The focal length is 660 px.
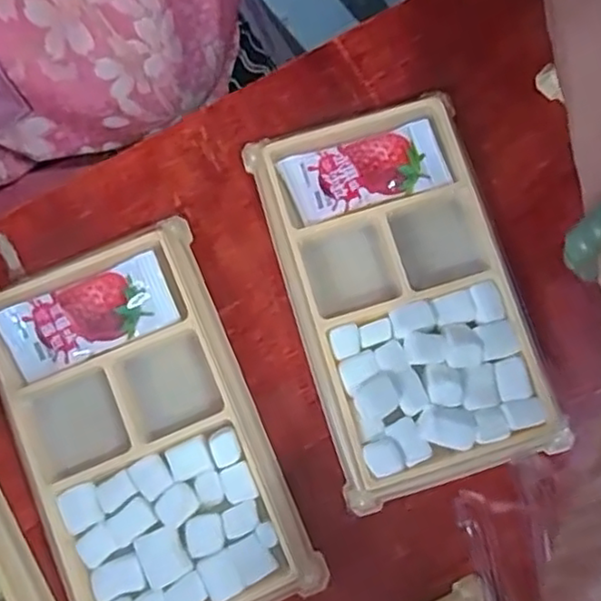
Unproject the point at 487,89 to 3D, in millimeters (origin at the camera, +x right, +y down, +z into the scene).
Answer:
(75, -82, 255)

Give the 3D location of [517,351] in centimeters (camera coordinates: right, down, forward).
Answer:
(7.6, 1.8, 22.0)

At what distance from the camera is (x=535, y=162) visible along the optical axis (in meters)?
0.248

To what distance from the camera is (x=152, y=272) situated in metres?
0.236

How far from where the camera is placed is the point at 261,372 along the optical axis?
23.5 centimetres

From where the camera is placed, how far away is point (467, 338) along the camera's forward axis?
21.8 centimetres

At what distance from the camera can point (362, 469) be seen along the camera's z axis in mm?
216

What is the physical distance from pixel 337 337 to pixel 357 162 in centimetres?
6.4

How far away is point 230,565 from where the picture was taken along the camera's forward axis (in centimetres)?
21.4

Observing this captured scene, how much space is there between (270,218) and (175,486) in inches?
3.90

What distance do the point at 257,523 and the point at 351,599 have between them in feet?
0.134

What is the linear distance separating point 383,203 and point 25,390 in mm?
138

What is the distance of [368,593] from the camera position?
21.6 cm

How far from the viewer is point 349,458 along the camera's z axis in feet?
0.720

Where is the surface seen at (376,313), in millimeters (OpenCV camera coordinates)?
(28, 5, 229)

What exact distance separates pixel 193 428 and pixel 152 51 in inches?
5.92

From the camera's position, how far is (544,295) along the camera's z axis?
24.1 centimetres
